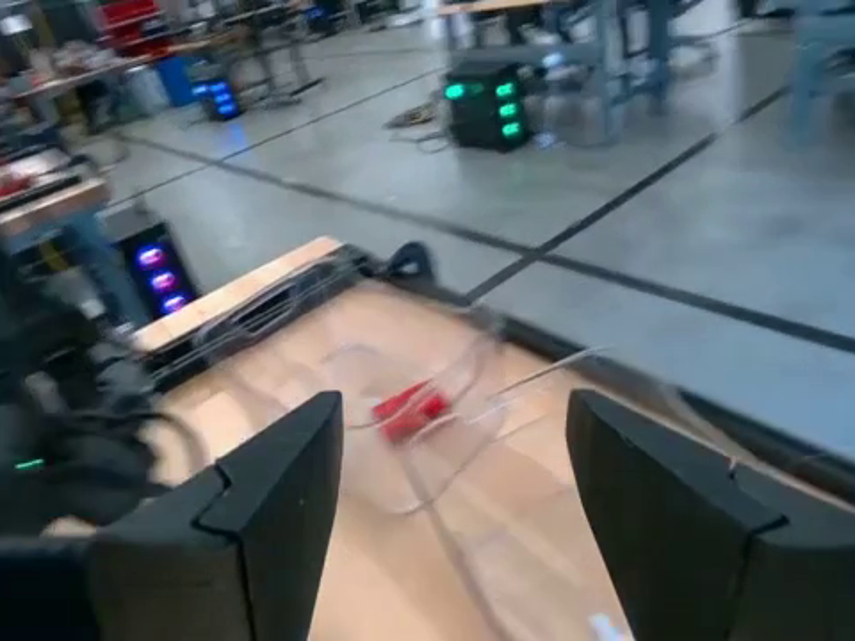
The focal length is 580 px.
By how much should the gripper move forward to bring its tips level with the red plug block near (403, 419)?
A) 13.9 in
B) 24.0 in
A
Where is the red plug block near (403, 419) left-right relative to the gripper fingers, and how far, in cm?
Left 1.5 cm
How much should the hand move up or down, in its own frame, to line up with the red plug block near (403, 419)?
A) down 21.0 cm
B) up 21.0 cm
A
